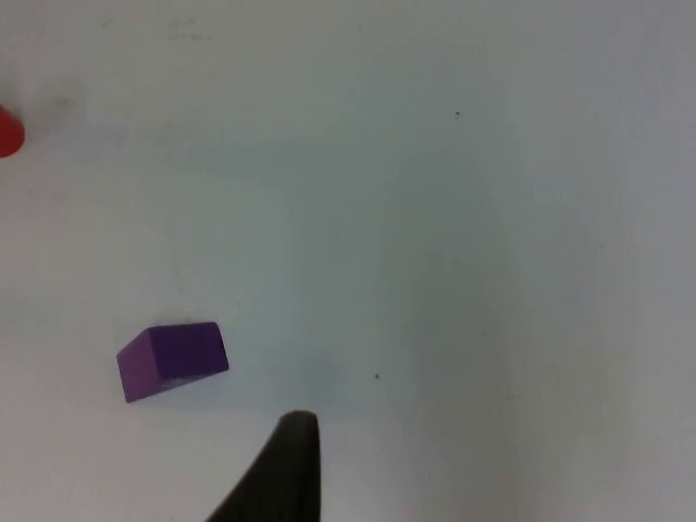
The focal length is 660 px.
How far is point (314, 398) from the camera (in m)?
0.365
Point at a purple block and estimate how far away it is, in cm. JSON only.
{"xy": [172, 356], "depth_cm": 34.9}
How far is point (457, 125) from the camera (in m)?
0.411
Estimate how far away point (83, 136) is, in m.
0.423
